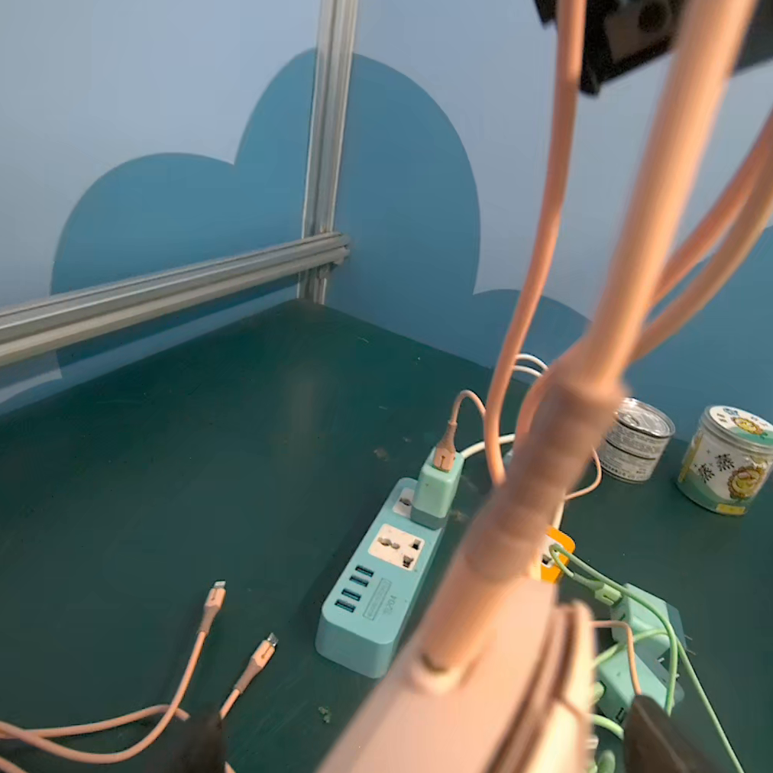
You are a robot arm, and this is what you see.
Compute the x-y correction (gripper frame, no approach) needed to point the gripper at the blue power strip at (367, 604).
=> 3.6 centimeters left / 15.1 centimeters down
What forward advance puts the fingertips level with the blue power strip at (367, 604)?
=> roughly 17.0 centimeters
